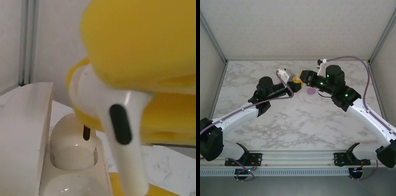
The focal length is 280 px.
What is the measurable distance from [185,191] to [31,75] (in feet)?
1.755

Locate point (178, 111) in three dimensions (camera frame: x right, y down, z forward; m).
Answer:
(0.021, 0.004, 0.075)

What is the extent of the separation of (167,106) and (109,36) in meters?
0.032

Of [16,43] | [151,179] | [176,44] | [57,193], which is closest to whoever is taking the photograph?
[176,44]

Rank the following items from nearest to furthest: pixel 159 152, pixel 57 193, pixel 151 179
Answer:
1. pixel 57 193
2. pixel 151 179
3. pixel 159 152

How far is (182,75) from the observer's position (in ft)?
0.147

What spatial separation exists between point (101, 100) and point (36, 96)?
26 millimetres

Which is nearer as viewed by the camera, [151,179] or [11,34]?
[151,179]

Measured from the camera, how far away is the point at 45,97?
0.075m

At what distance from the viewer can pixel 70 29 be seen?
74.5 centimetres

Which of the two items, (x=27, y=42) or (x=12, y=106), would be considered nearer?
(x=12, y=106)

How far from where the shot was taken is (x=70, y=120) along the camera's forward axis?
0.091 metres

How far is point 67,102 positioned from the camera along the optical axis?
0.825 meters

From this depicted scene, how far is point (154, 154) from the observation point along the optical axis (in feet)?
2.092

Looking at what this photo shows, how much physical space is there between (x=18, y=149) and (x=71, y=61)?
29.03 inches

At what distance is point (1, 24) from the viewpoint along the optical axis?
0.687 m

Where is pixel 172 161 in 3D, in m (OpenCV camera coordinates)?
(0.161, 0.139, 0.624)

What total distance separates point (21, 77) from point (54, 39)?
16.5cm

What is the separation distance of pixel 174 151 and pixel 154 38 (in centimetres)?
64.9

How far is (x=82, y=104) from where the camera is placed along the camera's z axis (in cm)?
6.5

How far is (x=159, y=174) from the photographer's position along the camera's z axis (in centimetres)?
58.0

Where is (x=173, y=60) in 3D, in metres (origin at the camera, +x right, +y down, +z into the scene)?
(0.011, -0.006, 0.043)
